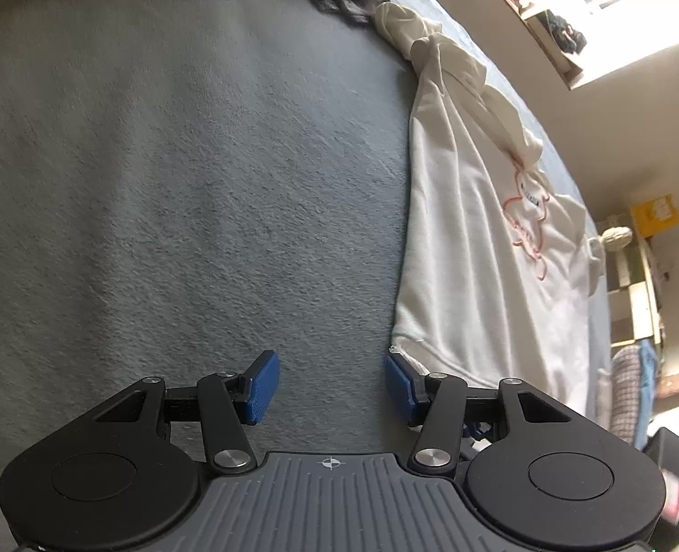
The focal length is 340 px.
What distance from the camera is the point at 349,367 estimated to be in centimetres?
19.0

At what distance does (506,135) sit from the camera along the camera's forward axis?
1.254ft

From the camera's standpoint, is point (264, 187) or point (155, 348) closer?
point (155, 348)

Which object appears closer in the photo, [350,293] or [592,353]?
[350,293]

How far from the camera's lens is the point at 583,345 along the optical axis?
47.7cm

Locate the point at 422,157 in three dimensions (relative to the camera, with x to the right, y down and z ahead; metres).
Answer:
(0.073, -0.103, 0.278)

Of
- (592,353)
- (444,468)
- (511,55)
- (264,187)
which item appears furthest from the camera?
(511,55)

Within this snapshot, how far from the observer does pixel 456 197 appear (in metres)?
0.271

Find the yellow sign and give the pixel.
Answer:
(655,214)

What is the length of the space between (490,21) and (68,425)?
5.321 ft

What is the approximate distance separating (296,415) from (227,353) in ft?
0.157

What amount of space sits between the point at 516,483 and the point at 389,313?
6.63 inches

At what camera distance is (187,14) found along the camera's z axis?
0.603 ft

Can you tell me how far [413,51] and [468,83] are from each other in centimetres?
8.1

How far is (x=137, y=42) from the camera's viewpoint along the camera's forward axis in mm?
154

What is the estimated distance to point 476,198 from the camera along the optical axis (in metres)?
0.290

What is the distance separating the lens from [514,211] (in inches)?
15.34

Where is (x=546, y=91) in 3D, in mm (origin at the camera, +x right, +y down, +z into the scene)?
(938, -825, 1156)
